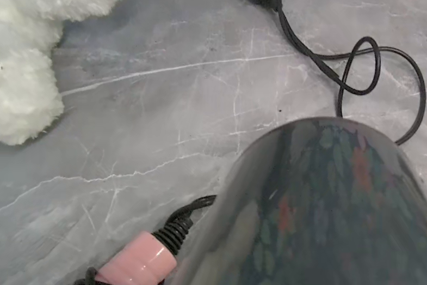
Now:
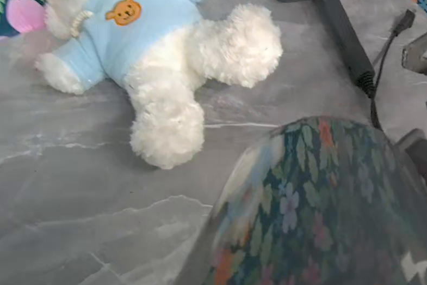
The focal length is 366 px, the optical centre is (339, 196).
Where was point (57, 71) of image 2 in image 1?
out of view
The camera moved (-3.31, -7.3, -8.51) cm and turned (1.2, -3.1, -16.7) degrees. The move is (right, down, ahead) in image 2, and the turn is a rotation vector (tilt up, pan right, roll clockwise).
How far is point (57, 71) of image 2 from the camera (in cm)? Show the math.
Same point in image 1: out of view, so can't triangulate
Depth ≈ 38.6 cm
